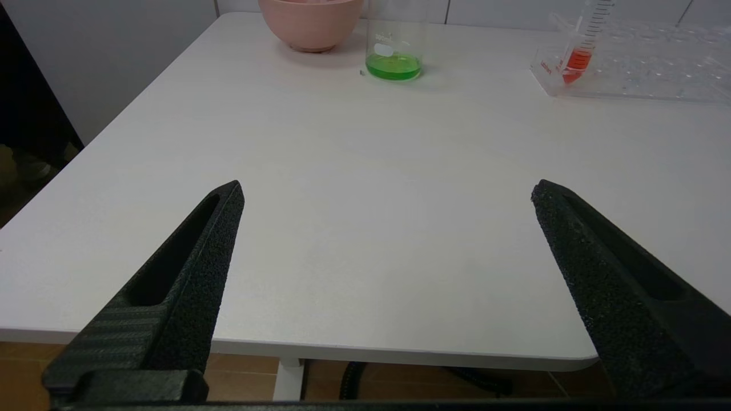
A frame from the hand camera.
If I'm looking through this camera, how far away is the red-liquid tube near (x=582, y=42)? about 17 in
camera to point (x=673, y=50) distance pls about 22 in
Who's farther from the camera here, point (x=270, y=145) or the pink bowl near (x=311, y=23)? the pink bowl near (x=311, y=23)
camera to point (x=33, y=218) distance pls about 11 in
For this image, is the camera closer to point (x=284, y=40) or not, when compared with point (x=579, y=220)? nope
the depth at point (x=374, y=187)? about 13 in
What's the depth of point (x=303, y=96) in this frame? about 17 in
